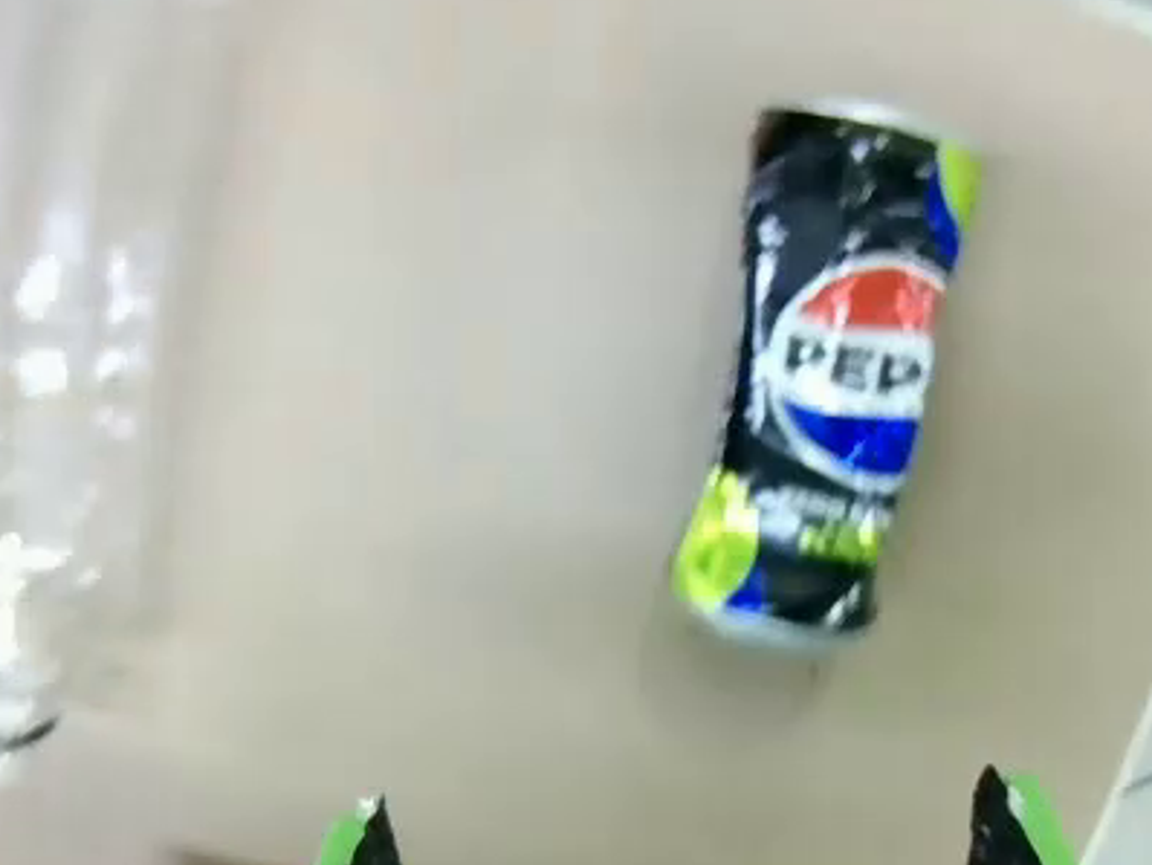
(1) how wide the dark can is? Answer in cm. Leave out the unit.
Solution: 4.0
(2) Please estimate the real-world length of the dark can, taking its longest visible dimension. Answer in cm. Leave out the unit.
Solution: 11.4
